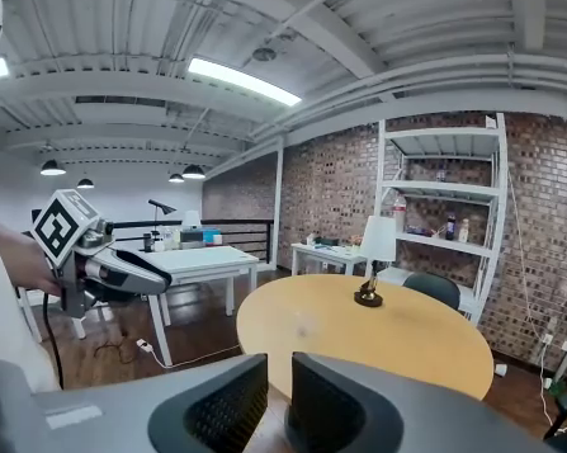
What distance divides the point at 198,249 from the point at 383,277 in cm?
174.3

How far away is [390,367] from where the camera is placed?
1.211 feet

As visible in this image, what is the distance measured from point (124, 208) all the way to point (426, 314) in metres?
7.176

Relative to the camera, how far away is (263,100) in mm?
2956

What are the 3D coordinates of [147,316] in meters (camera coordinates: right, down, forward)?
(-1.495, 0.925, 1.669)

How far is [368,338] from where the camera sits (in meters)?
0.506

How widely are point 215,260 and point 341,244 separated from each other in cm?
187.0

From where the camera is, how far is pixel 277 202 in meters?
3.687

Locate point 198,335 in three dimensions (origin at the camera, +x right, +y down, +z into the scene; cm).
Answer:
(-80.0, 98.6, 149.5)

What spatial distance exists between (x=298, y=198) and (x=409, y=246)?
1.939 metres

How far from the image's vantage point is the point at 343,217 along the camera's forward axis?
263.4 centimetres

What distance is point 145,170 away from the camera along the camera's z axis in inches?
212.08

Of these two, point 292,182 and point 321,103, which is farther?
point 292,182

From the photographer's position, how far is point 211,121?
3.330 m

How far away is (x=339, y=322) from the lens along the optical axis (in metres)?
0.603

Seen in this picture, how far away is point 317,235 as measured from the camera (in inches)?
117.66

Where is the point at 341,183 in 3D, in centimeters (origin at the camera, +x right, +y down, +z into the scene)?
(81.6, -62.2, 266.6)

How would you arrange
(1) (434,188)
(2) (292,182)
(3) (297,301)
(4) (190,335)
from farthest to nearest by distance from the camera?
(2) (292,182) → (4) (190,335) → (1) (434,188) → (3) (297,301)

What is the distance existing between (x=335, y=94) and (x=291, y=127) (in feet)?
4.569

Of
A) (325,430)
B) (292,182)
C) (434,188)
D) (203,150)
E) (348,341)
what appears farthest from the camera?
(203,150)

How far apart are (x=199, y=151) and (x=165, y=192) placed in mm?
1734

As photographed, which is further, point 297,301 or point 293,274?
point 293,274

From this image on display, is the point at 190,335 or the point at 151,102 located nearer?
the point at 190,335
